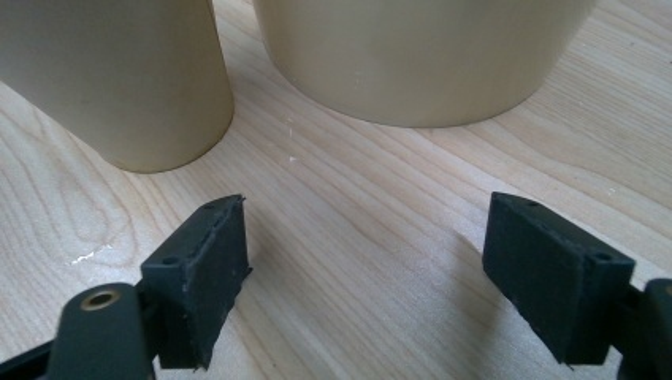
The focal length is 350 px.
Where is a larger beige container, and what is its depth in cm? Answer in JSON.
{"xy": [420, 54], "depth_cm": 10.2}
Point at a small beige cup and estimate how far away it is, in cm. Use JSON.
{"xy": [119, 78], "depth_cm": 8.4}
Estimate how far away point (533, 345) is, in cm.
9.3
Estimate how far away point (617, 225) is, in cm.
11.0
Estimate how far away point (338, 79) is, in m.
0.120
